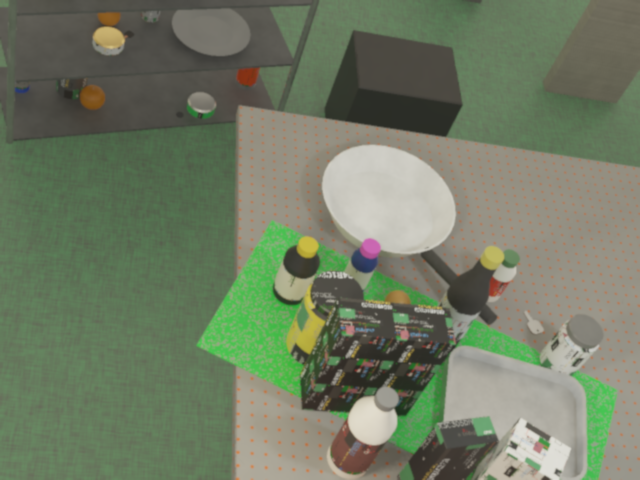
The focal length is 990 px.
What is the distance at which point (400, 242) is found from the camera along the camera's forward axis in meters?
1.707

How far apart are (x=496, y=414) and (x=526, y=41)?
2.413 metres

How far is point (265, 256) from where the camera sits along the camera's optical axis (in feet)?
5.302

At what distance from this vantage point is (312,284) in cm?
141.7

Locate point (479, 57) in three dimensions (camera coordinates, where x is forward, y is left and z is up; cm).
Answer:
(354.7, -57.0, 65.3)

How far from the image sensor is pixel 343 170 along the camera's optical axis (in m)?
1.756

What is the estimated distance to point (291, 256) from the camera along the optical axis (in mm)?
1504

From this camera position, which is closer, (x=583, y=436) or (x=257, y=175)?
(x=583, y=436)

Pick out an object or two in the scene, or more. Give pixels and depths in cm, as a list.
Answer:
- box [451,450]: 129.3 cm

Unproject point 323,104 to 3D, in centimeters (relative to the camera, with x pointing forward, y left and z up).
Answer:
(319.1, -1.1, 43.6)

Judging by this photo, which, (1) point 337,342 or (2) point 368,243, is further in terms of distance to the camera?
(2) point 368,243

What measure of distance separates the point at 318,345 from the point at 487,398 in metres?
0.321

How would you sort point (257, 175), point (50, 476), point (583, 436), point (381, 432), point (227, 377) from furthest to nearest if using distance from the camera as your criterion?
point (227, 377), point (50, 476), point (257, 175), point (583, 436), point (381, 432)

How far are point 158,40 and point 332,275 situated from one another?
1.599 meters

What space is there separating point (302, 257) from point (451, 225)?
0.333 m

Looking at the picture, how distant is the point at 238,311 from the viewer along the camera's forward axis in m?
1.538

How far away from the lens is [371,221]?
171.9 cm

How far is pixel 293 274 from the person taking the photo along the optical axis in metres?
1.508
